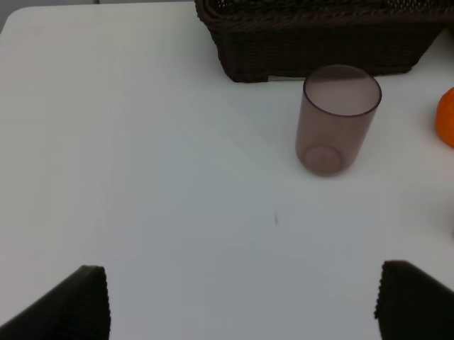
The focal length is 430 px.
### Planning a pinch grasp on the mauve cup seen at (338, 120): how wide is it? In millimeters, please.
Roughly 66 millimeters.

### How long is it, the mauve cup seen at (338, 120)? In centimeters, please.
It's about 11.2 centimeters long.

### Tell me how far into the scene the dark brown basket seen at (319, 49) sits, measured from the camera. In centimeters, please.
That's 49.3 centimeters.

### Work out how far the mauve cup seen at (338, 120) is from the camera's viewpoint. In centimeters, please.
The mauve cup seen at (338, 120) sits about 37.5 centimeters away.

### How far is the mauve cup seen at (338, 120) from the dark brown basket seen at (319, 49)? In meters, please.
Somewhere around 0.151 meters.

